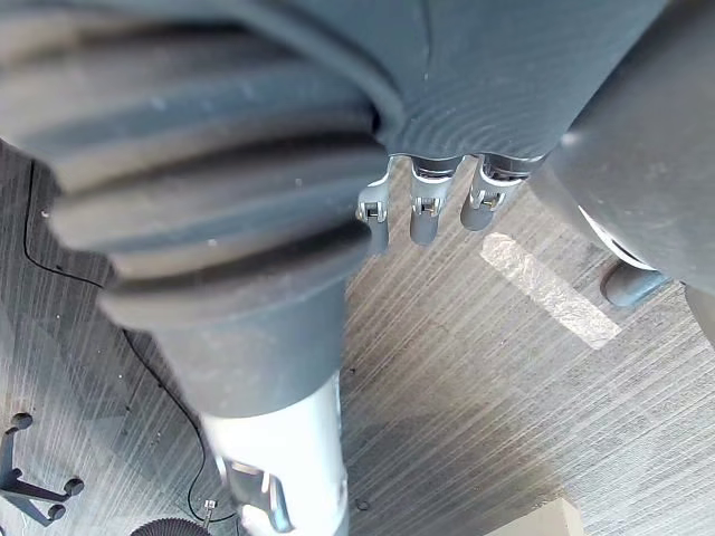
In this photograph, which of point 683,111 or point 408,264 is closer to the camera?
point 683,111

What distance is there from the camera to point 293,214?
2.12 inches

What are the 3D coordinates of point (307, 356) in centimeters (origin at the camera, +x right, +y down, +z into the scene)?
(-0.8, 1.4, 6.2)

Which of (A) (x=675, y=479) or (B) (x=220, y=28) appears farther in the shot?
(A) (x=675, y=479)

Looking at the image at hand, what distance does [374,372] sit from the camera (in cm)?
72.3

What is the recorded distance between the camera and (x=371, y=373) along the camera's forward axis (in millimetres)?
727

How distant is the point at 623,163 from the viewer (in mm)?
97

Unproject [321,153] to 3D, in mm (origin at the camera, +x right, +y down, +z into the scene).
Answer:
(-4, -20, 54)

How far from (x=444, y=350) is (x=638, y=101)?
62.2cm

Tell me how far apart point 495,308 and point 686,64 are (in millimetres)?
584

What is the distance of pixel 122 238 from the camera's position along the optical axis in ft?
0.155

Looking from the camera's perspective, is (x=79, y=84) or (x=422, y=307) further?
(x=422, y=307)

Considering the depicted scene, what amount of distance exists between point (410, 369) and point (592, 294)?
1.148ft

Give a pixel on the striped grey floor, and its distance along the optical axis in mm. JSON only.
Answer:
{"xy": [503, 369], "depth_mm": 656}

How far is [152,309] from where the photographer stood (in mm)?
51

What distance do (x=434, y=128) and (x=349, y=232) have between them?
3.5cm

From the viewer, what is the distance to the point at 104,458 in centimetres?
110.1

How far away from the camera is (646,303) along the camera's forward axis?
550 mm
